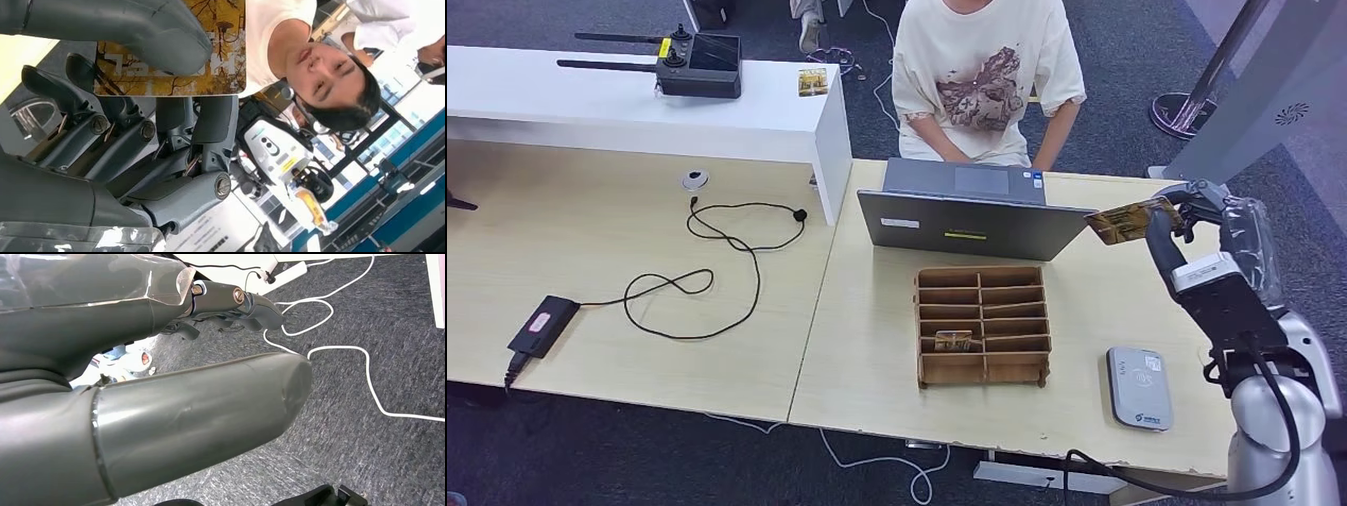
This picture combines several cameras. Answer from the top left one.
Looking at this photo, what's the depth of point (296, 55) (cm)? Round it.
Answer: roughly 86 cm
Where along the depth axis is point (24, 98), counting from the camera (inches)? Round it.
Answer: roughly 78 in
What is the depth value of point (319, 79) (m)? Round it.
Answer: roughly 0.84 m
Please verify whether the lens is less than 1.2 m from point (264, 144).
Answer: no
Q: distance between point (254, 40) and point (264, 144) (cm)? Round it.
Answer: roughly 123 cm
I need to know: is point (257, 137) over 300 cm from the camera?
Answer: no
